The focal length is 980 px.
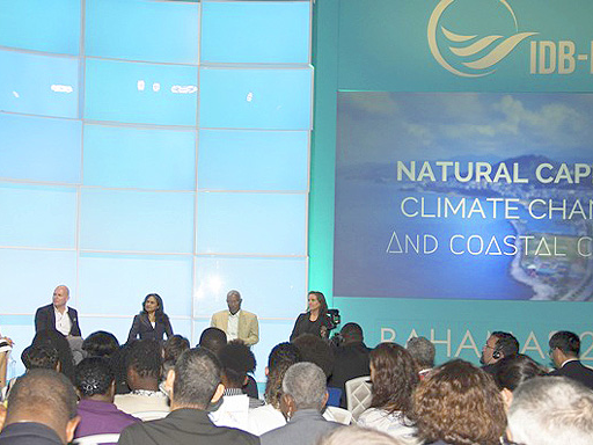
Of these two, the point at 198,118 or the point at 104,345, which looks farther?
the point at 198,118

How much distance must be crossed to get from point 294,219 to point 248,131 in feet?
3.71

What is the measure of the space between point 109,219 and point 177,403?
25.2ft

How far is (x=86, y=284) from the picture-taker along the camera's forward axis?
10796mm

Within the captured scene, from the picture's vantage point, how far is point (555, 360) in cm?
688

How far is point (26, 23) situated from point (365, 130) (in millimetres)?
3932

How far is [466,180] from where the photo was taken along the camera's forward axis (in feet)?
37.2

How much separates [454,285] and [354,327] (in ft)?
13.7

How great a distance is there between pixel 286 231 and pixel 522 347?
118 inches

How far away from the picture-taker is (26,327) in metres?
10.4

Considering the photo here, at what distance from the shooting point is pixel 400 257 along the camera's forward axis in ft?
37.0

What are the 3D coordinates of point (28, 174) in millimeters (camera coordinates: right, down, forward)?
(-2879, -516, 10519)

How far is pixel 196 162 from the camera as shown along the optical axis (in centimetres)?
1111

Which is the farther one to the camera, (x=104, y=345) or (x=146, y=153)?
(x=146, y=153)

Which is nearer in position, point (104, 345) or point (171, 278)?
point (104, 345)

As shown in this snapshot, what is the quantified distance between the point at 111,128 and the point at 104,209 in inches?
35.7

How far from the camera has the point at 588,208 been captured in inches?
446

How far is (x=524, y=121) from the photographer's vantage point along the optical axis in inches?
448

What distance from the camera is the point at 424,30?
1145 cm

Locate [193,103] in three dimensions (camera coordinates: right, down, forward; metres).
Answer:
(-1.16, -1.34, 11.10)

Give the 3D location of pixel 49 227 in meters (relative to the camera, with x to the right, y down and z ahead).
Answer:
(-2.69, 0.06, 10.68)
